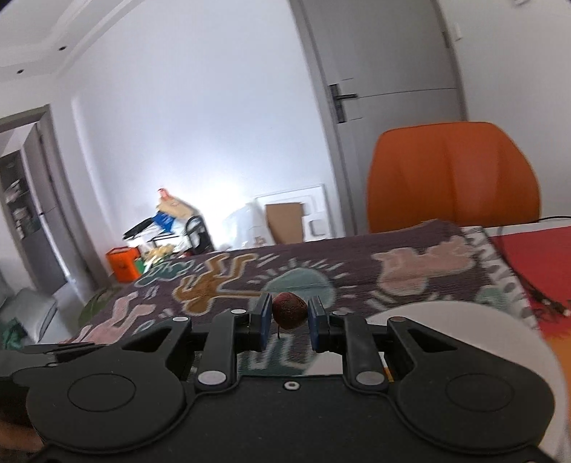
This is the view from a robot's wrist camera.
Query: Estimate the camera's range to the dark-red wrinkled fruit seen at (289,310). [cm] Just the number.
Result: 12.4
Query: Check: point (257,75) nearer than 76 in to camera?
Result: Yep.
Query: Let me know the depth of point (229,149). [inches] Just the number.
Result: 67.2
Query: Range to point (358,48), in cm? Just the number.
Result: 124.4
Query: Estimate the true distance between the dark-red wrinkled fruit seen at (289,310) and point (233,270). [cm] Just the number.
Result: 34.6
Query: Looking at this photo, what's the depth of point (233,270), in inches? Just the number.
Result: 18.0
